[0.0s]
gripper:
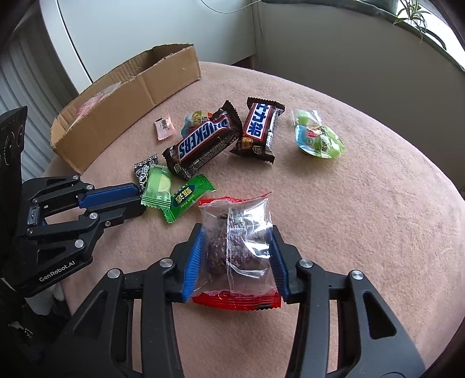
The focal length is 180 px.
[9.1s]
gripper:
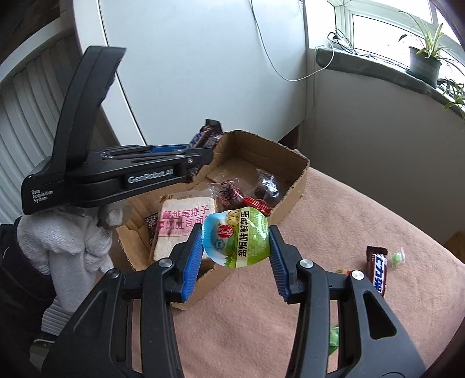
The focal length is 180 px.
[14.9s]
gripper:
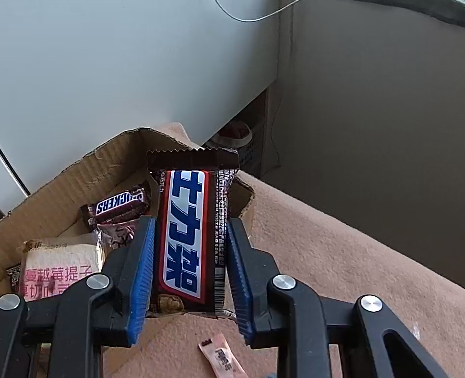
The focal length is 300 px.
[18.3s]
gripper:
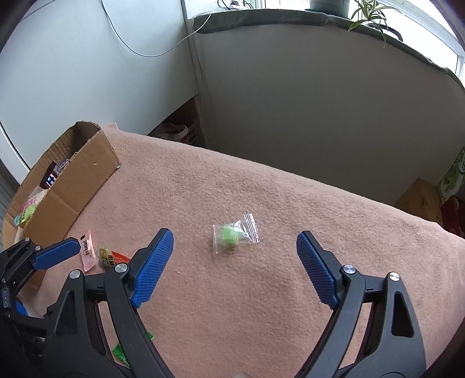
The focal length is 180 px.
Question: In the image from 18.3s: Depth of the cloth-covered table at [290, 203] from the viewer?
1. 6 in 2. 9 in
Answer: 1. 6 in

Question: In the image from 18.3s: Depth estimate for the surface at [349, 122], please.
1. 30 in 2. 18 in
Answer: 2. 18 in

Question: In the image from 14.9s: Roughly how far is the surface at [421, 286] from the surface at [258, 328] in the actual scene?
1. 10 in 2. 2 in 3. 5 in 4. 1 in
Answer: 1. 10 in

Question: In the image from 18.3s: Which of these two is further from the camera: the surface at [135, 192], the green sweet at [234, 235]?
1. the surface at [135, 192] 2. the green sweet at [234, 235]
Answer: 1. the surface at [135, 192]

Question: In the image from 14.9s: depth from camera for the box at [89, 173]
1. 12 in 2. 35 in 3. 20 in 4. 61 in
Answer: 1. 12 in

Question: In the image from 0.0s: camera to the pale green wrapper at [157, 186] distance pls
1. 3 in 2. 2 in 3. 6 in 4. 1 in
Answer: 3. 6 in

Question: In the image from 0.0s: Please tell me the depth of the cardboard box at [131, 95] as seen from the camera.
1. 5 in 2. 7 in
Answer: 2. 7 in

